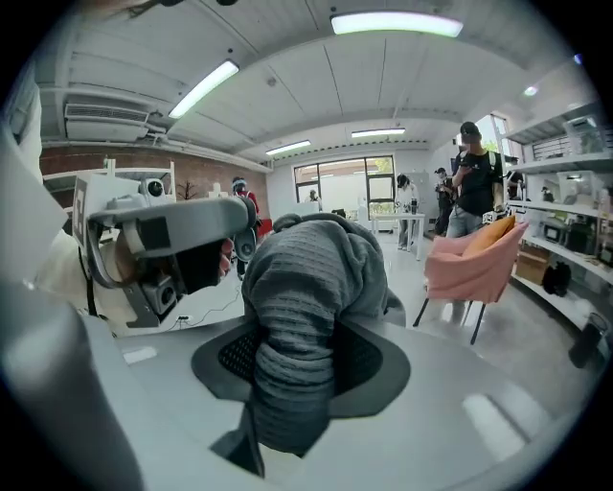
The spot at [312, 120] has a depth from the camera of 2.62 m.
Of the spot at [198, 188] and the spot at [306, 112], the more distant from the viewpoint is the spot at [198, 188].
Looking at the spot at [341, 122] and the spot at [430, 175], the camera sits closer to the spot at [341, 122].
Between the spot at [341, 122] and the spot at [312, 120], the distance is 0.63 m.
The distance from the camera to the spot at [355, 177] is 4.59 m.
